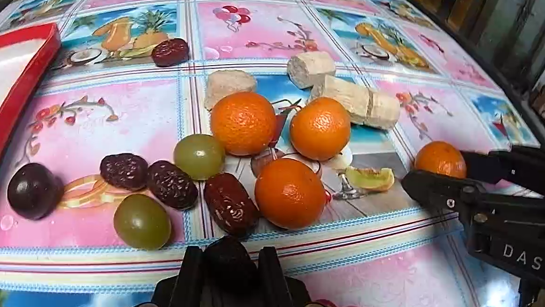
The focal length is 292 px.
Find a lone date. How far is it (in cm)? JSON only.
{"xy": [170, 51], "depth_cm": 20.1}
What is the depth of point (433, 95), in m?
0.228
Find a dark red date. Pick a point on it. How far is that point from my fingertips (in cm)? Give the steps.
Where the fingertips would meet: pixel (230, 256), depth: about 13.1 cm
Dark red date: pixel (231, 262), depth: about 11.2 cm
Forward = object depth - fingertip depth = 11.2 - 13.1 = -1.9 cm
Right of the fingertips: about 0.1 cm
Down from the fingertips: about -0.2 cm
Distance = sqrt(forward^2 + right^2 + down^2) = sqrt((-1.9)^2 + 0.1^2 + (-0.2)^2) = 1.9 cm
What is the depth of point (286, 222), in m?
0.125
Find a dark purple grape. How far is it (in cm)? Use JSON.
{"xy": [32, 190], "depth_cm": 11.9}
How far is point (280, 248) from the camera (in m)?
0.134
